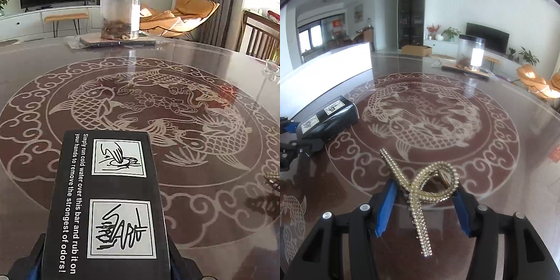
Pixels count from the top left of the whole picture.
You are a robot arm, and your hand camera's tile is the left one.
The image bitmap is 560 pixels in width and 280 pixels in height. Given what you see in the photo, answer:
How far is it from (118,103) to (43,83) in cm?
11.7

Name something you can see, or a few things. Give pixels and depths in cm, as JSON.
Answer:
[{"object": "black box", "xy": [106, 207], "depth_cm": 10.0}]

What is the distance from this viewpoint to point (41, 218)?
0.406 feet

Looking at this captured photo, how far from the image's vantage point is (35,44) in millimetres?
441

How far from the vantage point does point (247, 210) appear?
6.11 inches

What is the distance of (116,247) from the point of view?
85 millimetres

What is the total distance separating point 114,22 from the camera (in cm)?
42.2

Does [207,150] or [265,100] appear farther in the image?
[265,100]

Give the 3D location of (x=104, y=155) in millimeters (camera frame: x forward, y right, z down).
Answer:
(128, -21, 9)

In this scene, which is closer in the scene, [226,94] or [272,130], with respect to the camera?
[272,130]

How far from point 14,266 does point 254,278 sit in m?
0.148

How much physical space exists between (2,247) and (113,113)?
166 mm

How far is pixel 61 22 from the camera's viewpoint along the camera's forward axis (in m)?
2.275

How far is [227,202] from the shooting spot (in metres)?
0.158

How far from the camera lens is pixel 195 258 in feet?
0.392

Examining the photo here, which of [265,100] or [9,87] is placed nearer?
[9,87]

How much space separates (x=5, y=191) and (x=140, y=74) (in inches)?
9.79

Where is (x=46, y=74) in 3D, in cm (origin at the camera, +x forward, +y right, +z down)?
(29.5, -13.5, -10.4)
